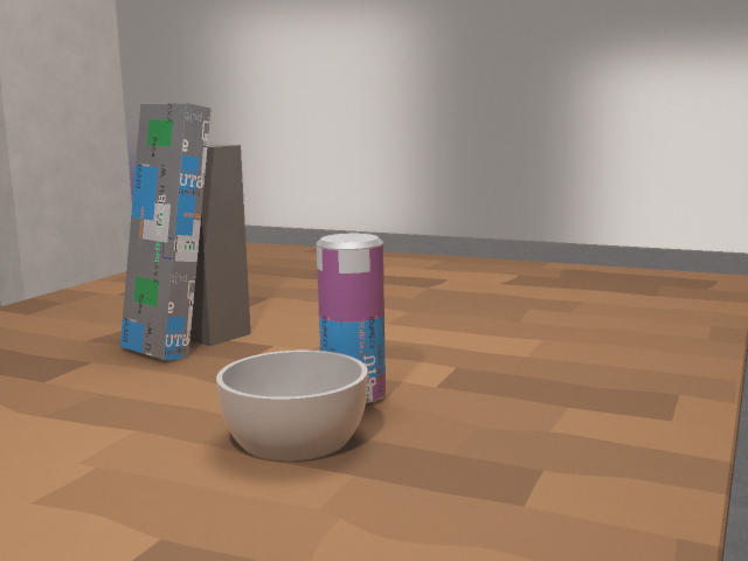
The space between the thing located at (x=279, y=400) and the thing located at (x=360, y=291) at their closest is 11 mm.
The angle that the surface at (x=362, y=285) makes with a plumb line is 0 degrees.
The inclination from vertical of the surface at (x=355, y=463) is 90 degrees.
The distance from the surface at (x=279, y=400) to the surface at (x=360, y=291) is 131 mm.
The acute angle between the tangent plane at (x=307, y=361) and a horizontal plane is 88 degrees.
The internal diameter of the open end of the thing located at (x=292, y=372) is 100 mm.
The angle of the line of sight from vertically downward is 78 degrees.
